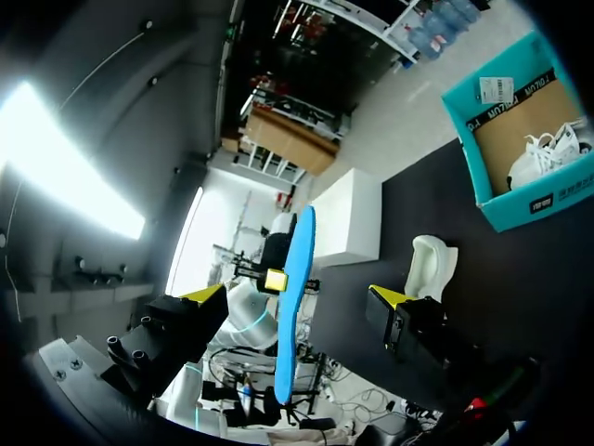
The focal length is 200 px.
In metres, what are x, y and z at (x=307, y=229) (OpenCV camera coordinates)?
(0.010, 0.011, 0.214)

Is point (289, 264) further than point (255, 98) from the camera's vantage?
No

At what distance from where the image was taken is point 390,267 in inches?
21.66

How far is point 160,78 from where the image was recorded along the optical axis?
1.99m

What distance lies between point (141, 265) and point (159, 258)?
54.3 centimetres

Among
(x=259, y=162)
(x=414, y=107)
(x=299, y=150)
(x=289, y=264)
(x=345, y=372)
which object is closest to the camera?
(x=289, y=264)

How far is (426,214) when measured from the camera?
472 mm

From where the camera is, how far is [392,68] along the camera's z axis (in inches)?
85.55

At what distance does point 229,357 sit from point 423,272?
218.0cm

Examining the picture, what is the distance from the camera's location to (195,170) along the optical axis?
4835 mm

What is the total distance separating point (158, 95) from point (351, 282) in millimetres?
3863

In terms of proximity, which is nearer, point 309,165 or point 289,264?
point 289,264

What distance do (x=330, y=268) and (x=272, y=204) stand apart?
4715 mm

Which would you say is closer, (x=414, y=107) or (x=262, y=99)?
(x=414, y=107)

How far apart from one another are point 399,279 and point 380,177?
1749mm

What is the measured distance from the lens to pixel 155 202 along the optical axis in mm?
3780

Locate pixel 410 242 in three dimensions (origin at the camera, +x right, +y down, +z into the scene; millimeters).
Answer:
(325, 66, 503)

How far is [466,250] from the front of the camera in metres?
0.32

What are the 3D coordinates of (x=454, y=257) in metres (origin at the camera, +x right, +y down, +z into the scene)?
(0.353, 0.088, 0.337)

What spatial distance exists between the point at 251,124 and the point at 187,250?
3390 millimetres

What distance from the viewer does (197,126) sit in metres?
3.90

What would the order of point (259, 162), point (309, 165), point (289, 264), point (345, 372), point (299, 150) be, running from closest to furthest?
point (289, 264) < point (345, 372) < point (299, 150) < point (309, 165) < point (259, 162)

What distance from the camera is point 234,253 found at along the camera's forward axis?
68.35 inches
